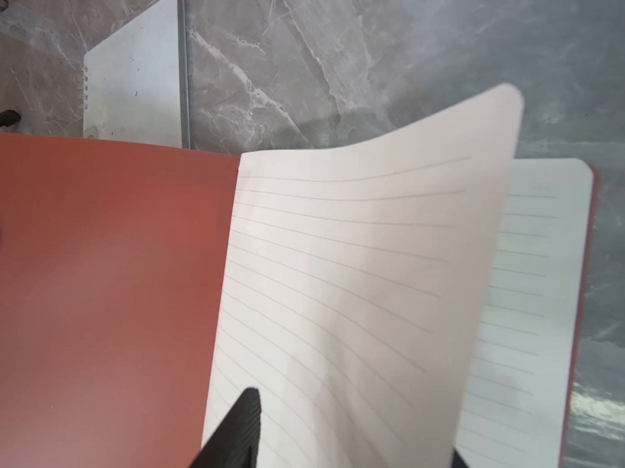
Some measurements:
<question>Work out how far the point at 402,69 is from the camera's viewpoint.
A: 346 millimetres B: 167 millimetres C: 80 millimetres</question>
<answer>B</answer>
<question>am i right that the point at 95,415 is further from camera than the point at 617,375
A: No B: Yes</question>
<answer>B</answer>
<question>what is distance of the point at 118,392 to the camera
A: 409 millimetres B: 192 millimetres</question>
<answer>B</answer>
